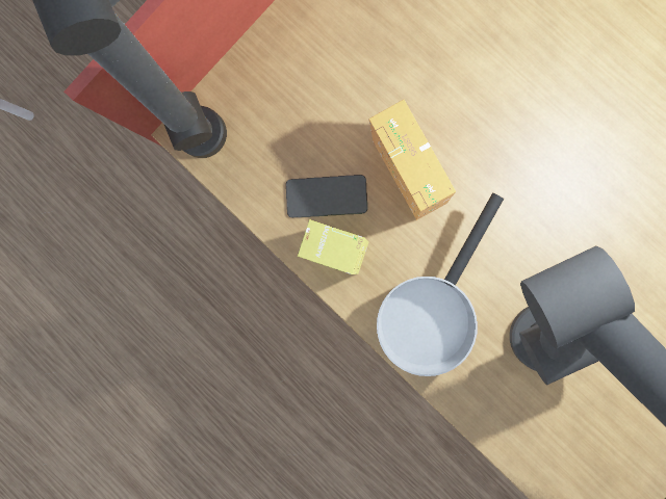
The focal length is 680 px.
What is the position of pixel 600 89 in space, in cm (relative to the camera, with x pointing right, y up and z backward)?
(48.6, 29.0, -123.7)

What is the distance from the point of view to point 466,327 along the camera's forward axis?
124.5 cm

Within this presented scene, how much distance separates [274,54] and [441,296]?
555mm

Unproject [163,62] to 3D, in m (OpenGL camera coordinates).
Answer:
(-0.284, 0.313, -1.144)

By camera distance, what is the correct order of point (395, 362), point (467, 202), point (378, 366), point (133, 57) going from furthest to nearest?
point (378, 366) → point (467, 202) → point (395, 362) → point (133, 57)

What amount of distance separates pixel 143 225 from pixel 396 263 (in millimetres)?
1070

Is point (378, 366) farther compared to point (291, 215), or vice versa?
point (378, 366)

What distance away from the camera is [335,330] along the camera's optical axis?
200.7cm

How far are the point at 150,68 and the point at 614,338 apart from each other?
2.219 feet

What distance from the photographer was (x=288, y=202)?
127.8 centimetres

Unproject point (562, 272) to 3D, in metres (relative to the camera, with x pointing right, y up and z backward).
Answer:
(0.277, -0.028, -0.823)

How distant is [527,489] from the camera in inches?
48.46

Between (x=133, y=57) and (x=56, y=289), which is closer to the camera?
(x=133, y=57)

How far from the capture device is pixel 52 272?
6.869ft

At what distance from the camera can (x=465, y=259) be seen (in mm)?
1151

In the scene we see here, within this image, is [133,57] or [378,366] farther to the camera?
[378,366]

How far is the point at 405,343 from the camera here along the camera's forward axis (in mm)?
1254

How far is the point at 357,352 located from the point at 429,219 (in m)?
0.83

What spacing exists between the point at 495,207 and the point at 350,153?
0.30m

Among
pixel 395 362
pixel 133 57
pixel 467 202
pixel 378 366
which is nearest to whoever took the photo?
pixel 133 57

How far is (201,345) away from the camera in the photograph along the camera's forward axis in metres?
2.04

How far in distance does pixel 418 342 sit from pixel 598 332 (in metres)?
0.46

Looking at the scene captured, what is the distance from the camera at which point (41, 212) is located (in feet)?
6.90
